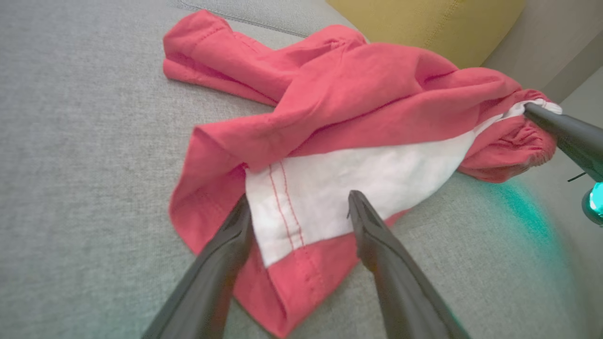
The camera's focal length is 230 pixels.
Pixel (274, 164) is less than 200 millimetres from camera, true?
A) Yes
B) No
A
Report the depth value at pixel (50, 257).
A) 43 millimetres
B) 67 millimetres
B
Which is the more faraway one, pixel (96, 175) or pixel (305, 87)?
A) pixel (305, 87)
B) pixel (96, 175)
A
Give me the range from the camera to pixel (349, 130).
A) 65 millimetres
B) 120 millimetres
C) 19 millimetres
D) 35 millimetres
B
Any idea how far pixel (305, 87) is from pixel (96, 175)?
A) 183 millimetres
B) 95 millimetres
B
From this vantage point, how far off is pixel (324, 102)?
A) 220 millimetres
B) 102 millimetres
B
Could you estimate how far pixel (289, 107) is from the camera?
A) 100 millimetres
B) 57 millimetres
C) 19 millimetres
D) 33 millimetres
A
